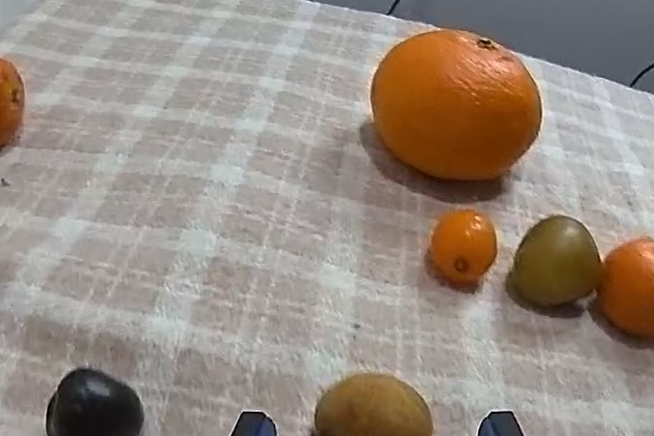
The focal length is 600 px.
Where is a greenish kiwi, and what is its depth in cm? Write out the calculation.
Location: (553, 260)
Edges: (543, 310), (573, 218)
Apparent size = sqrt((573 - 543)^2 + (310 - 218)^2) = 97 px
True size ≈ 3.6 cm
Depth = focal length * true size / apparent size = 600 * 3.6 / 97 = 22.3 cm
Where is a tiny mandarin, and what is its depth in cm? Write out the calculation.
Location: (464, 246)
Edges: (450, 287), (475, 211)
Apparent size = sqrt((475 - 450)^2 + (287 - 211)^2) = 80 px
True size ≈ 2.9 cm
Depth = focal length * true size / apparent size = 600 * 2.9 / 80 = 21.8 cm
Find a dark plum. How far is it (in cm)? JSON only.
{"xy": [95, 414], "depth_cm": 13.0}
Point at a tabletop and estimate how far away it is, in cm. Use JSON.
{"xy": [156, 231], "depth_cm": 19.8}
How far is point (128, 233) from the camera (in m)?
0.194
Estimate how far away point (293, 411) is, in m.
0.163
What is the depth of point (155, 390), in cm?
15.7
